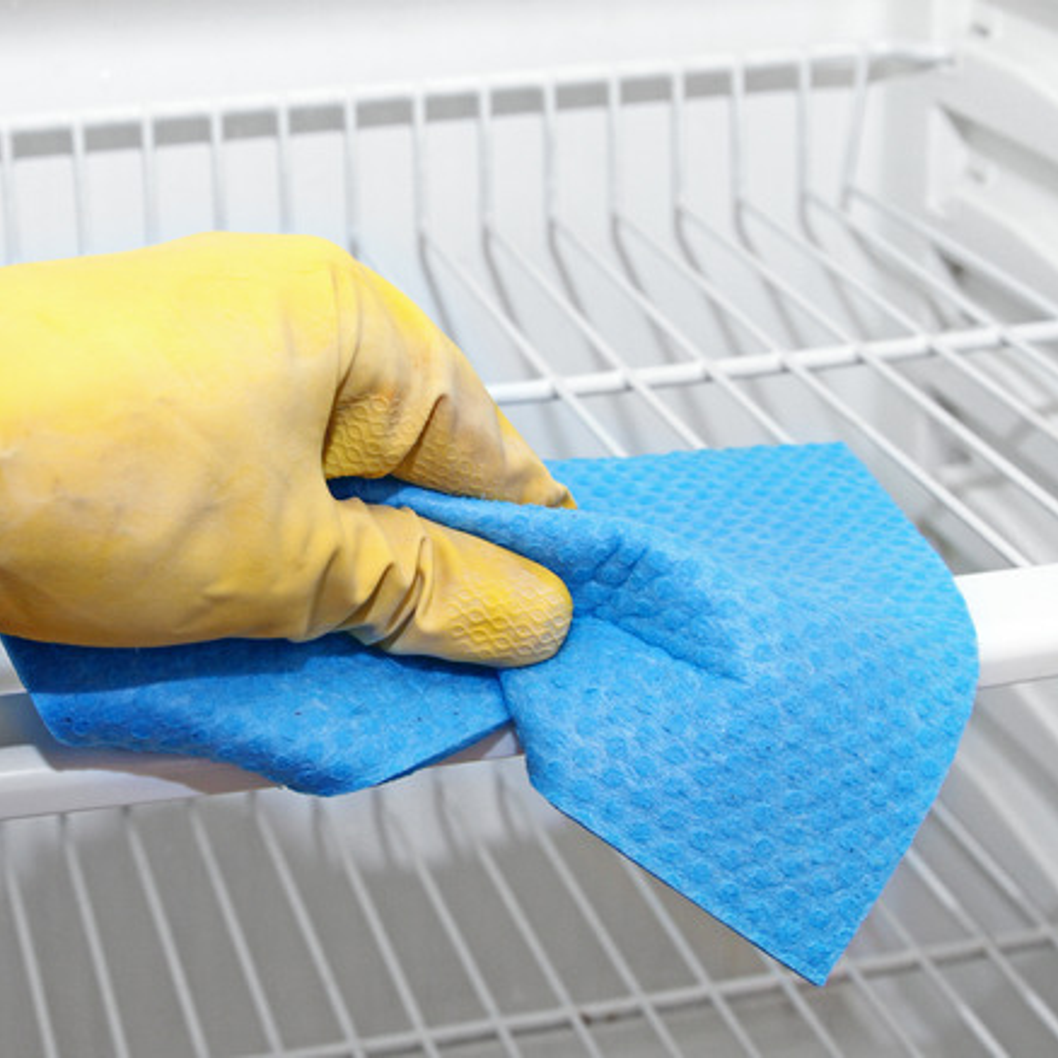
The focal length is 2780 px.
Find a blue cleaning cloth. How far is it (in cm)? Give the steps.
Position in the image: (653, 684)
Endpoints: (22, 677), (972, 684)
Size in pixels = √((972 − 22)² + (684 − 677)²) = 950 px
Actual size ≈ 26.0 cm
Distance from the camera = focal length × actual size / size in pixels = 2780 × 26.0 / 950 = 76.1 cm
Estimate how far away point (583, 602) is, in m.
0.791
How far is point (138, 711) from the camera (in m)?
0.714
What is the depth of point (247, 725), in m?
0.724
